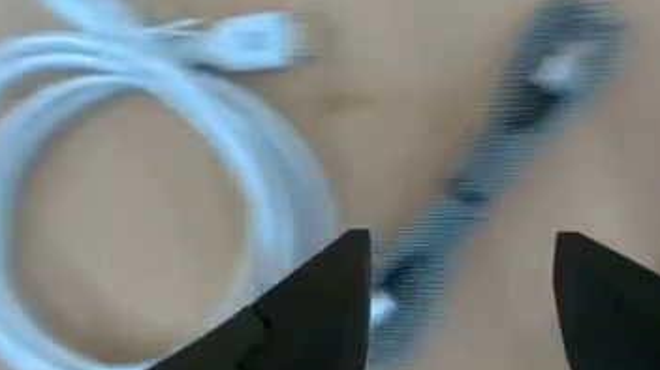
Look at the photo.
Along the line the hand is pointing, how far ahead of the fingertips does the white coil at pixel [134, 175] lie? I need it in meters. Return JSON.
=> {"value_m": 0.119}
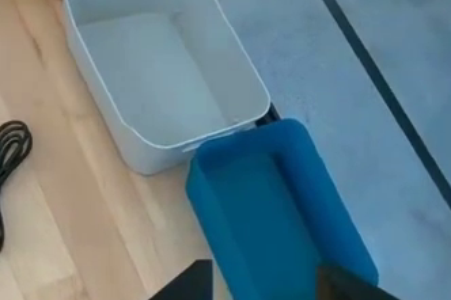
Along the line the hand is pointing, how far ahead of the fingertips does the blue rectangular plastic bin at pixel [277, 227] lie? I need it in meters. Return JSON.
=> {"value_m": 0.333}
